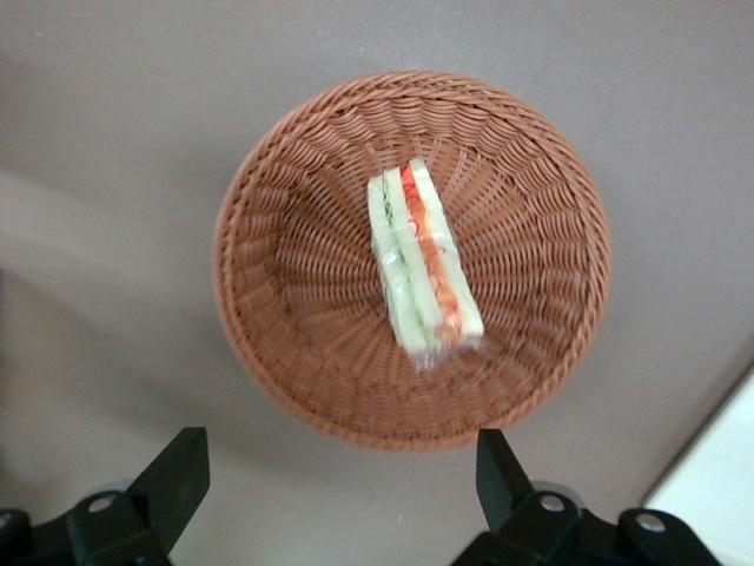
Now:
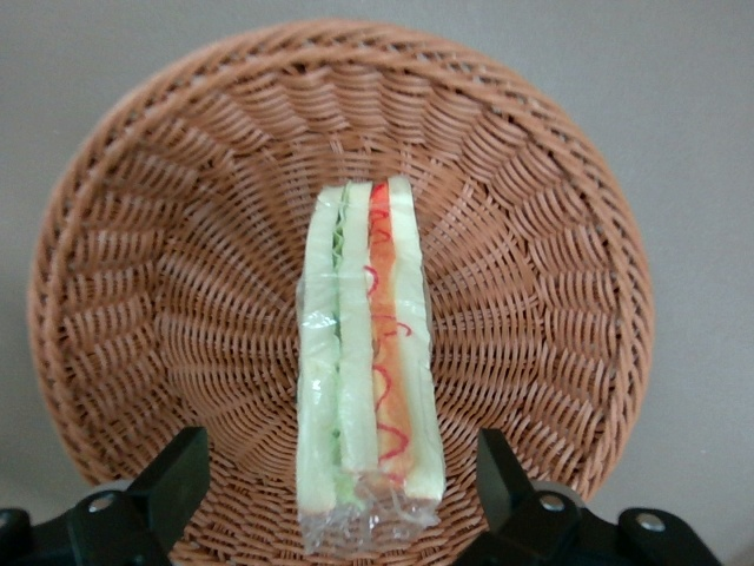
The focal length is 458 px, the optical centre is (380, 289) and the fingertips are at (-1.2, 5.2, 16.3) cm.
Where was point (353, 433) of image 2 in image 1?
[426, 307]
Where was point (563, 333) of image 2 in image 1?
[552, 231]
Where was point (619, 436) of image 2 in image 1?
[601, 288]
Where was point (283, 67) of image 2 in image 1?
[330, 115]
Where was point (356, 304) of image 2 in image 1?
[409, 243]
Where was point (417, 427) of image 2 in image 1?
[460, 298]
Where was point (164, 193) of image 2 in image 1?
[272, 210]
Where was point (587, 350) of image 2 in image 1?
[568, 238]
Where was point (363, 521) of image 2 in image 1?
[442, 352]
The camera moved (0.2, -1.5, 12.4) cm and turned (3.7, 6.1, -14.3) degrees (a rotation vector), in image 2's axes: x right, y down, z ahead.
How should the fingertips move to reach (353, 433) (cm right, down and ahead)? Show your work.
Match in image 1: (426, 307)
Lens distortion: small
Corrected for the turn = (426, 307) rotated by (-3.7, -6.1, 14.3) degrees = (368, 341)
Parallax in y = 341 - 433 = -92 px
Pixels from centre = 341 - 289 = 52 px
Depth = (focal length × move down - pixels from centre × move ahead) / parallax = (458 × (-1.5) - 52 × 12.4) / (-92) = (-687 - 644.8) / (-92) = -1331.8 / (-92) = 14.5 cm
Right of the camera = (x - centre x) × depth / focal length = (353 - 380) × 14.5 / 458 = -0.9 cm
Down from the camera = (y - centre y) × depth / focal length = (433 - 289) × 14.5 / 458 = 4.6 cm
Offset = (right, down, depth) - fingertips = (-0.9, 4.6, 14.5) - (-1.2, 5.2, 16.3) = (0.3, -0.6, -1.8) cm
Would the fingertips close on that exact spot? yes
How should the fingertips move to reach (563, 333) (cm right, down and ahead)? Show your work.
Match in image 1: (552, 231)
Lens distortion: small
Corrected for the turn = (552, 231) rotated by (-3.7, -6.1, 14.3) degrees = (503, 299)
Parallax in x = 503 - 563 = -60 px
Pixels from centre = 503 - 380 = 123 px
Depth = (focal length × move right - pixels from centre × move ahead) / parallax = (458 × 0.2 - 123 × 12.4) / (-60) = (91.6 - 1525.2) / (-60) = -1433.6 / (-60) = 23.9 cm
Right of the camera = (x - centre x) × depth / focal length = (563 - 380) × 23.9 / 458 = 9.5 cm
Down from the camera = (y - centre y) × depth / focal length = (333 - 289) × 23.9 / 458 = 2.3 cm
Offset = (right, down, depth) - fingertips = (9.5, 2.3, 23.9) - (-1.2, 5.2, 16.3) = (10.7, -2.9, 7.6) cm
Would the fingertips close on that exact spot? no
